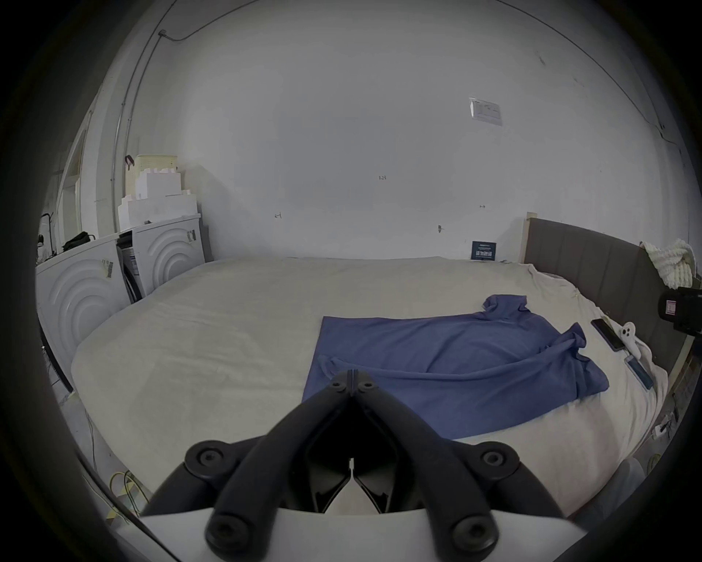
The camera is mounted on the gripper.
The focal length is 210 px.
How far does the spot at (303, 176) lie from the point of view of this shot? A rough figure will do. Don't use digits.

one hundred eleven centimetres

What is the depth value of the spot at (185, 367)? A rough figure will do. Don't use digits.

thirty-three centimetres

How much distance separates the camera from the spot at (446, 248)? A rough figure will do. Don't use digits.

one hundred fifteen centimetres

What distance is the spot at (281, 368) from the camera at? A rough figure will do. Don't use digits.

thirty-seven centimetres

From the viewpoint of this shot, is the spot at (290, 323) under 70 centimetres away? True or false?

true

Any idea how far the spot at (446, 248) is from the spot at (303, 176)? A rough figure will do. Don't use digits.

ninety-six centimetres

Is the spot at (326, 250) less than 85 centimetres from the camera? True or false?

false

